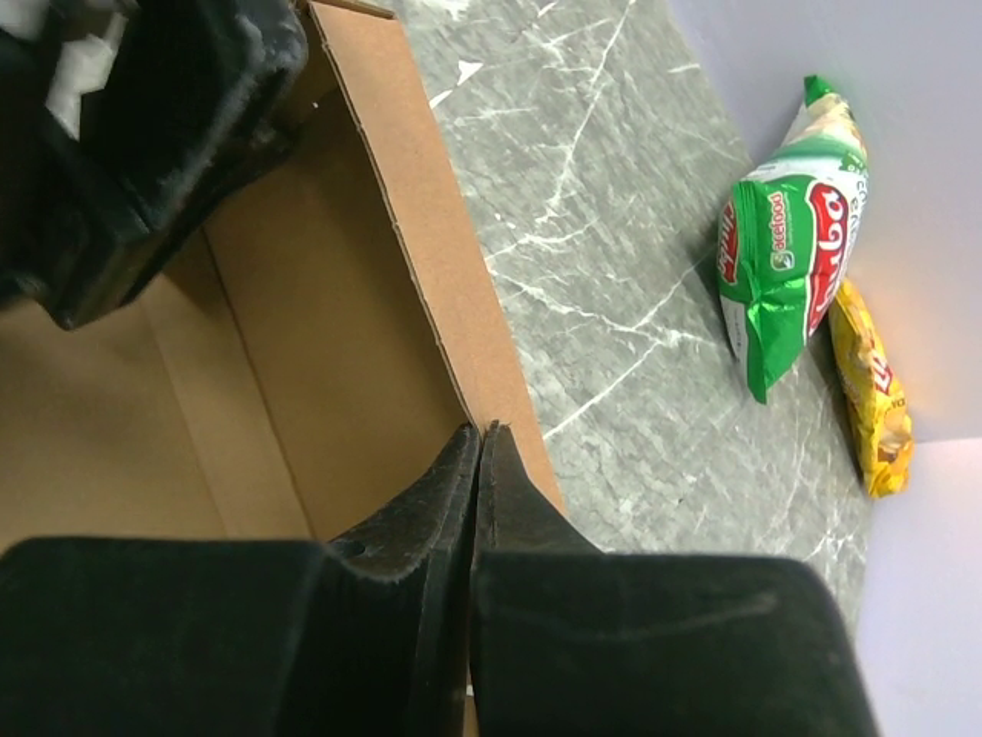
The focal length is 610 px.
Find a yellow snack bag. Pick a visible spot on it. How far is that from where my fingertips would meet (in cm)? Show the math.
Where the fingertips would meet: pixel (480, 440), depth ≈ 14.9 cm
Yellow snack bag: pixel (878, 403), depth ≈ 58.4 cm
Forward = object depth − fingertip depth = 58.4 − 14.9 = 43.5 cm
Right of the fingertips ≈ 37.2 cm
Down from the fingertips ≈ 1.8 cm
Straight-line distance = √(forward² + right² + down²) = √(43.5² + 37.2² + 1.8²) = 57.3 cm
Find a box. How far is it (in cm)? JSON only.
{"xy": [287, 376], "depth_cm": 21.7}
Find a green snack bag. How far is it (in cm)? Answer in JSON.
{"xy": [789, 221], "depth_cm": 41.2}
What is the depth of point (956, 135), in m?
0.52
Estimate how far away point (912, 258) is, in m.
0.61
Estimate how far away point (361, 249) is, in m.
0.17
